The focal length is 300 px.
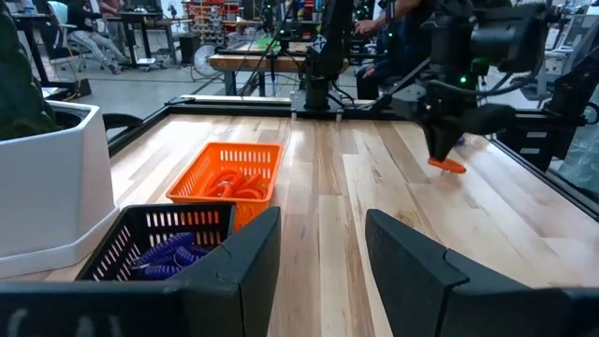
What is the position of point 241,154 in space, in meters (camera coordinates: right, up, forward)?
(-0.090, 0.024, 0.448)

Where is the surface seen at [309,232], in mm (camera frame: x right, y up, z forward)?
(8, -72, 355)

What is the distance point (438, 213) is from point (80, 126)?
41.1 centimetres

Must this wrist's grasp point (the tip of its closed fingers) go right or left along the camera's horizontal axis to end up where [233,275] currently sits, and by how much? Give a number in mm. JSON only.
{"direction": "left", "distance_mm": 24}

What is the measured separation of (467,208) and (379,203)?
0.117 m

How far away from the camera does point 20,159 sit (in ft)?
0.829

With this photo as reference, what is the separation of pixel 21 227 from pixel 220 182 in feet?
0.675

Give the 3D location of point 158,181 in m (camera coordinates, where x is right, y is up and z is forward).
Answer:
(-0.217, -0.015, 0.457)

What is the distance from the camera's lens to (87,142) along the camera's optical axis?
289 mm

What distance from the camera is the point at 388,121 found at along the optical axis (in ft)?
2.361

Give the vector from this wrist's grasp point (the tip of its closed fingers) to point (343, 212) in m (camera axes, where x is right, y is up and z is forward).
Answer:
(0.044, -0.034, 0.282)

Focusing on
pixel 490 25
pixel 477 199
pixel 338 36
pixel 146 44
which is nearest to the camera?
pixel 490 25

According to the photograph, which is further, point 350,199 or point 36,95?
point 350,199

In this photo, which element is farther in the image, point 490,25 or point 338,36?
point 338,36

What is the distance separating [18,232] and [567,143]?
3.386 feet

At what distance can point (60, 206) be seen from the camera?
0.931 feet

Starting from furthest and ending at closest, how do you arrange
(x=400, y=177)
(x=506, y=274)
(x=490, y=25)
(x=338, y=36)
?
(x=338, y=36) → (x=400, y=177) → (x=490, y=25) → (x=506, y=274)

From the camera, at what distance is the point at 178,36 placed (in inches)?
140.55

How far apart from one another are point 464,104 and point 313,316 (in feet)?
1.096

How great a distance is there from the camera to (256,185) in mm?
413

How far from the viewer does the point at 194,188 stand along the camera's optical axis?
0.386 metres

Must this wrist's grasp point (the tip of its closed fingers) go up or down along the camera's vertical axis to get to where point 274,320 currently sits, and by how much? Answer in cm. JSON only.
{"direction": "down", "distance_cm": 10.6}

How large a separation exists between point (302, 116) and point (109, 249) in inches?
21.01

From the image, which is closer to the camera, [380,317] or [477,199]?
[380,317]

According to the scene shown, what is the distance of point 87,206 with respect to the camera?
12.10 inches

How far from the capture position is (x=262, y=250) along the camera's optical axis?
0.072m

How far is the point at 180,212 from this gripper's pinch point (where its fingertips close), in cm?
24.2
